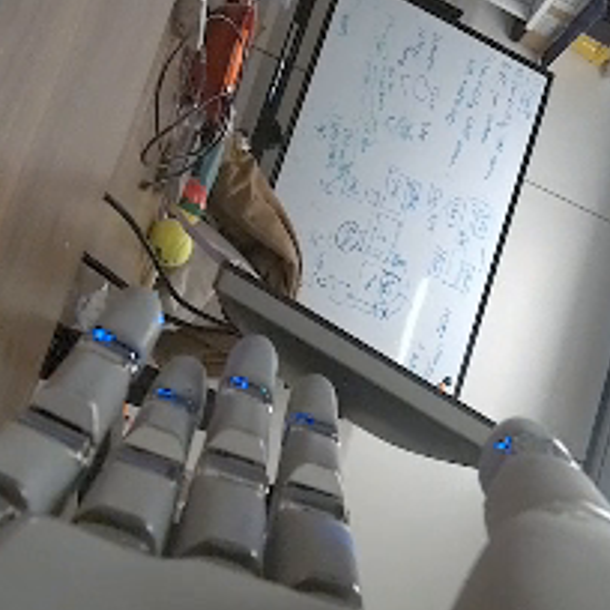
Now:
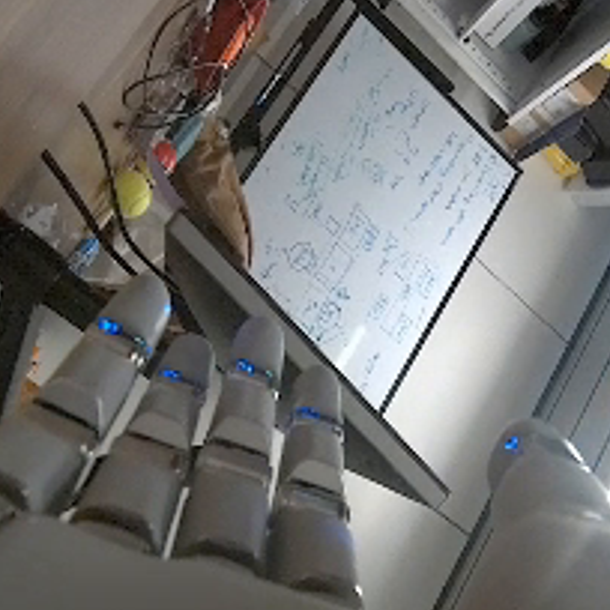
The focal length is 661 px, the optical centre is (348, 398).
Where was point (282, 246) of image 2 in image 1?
[328, 233]
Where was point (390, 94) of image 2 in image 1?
[397, 42]
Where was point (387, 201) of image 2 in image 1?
[420, 153]
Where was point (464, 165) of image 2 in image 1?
[491, 89]
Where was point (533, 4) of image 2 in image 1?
out of view
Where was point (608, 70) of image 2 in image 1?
out of view
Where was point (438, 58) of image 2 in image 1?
out of view
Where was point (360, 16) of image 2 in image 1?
out of view
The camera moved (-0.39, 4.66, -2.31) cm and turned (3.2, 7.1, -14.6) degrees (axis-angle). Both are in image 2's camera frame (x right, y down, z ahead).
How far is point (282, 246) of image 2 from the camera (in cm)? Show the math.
Same point in image 1: (328, 233)
Lens distortion: small, but non-square pixels can throw off triangulation
Depth ≈ 211.9 cm
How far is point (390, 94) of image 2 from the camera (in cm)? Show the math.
Same point in image 1: (397, 42)
Lens distortion: small, but non-square pixels can throw off triangulation
Depth ≈ 227.4 cm
